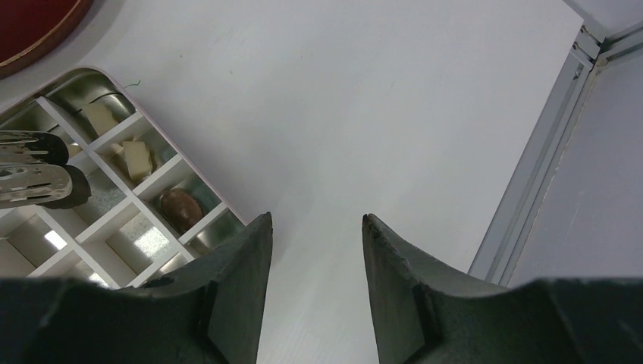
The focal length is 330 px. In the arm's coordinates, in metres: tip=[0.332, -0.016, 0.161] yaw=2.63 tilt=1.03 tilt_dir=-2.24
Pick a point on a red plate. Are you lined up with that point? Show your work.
Red plate: at (39, 22)
Spot straight below the gripper: (274, 222)
Offset right in the picture ≈ -0.191 m
Offset up in the picture ≈ 0.156 m
Picture right, in the arm's axes = (cos(yaw), sin(yaw)) = (cos(2.63), sin(2.63)) = (-0.872, 0.490)
Picture up, in the arm's axes = (-sin(yaw), cos(yaw)) = (-0.490, -0.872)
Move = offset right × picture right + offset up × picture up = -0.191 × (-0.872, 0.490) + 0.156 × (-0.490, -0.872) = (0.090, -0.230) m
Goal = tip + move = (0.332, -0.016) + (0.090, -0.230) = (0.422, -0.246) m
Distance to move = √(0.090² + (-0.230)²) = 0.247 m
Lined up (within 0.02 m)? 0.247 ≥ 0.02, so no
